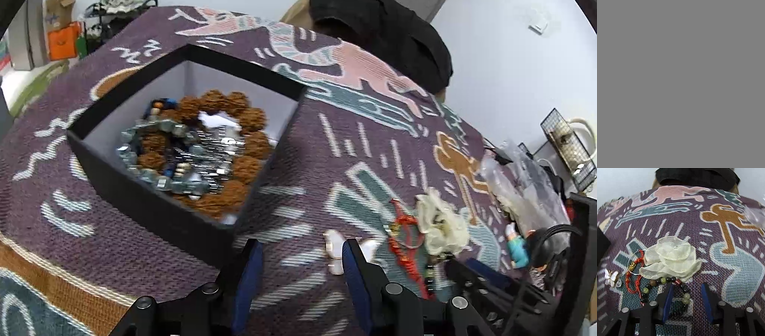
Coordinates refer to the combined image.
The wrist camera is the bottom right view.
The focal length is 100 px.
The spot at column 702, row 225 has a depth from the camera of 7.6 inches.
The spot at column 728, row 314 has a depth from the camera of 2.1 inches.
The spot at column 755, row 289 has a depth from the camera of 4.2 inches.
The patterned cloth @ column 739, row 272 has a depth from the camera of 5.0 inches.
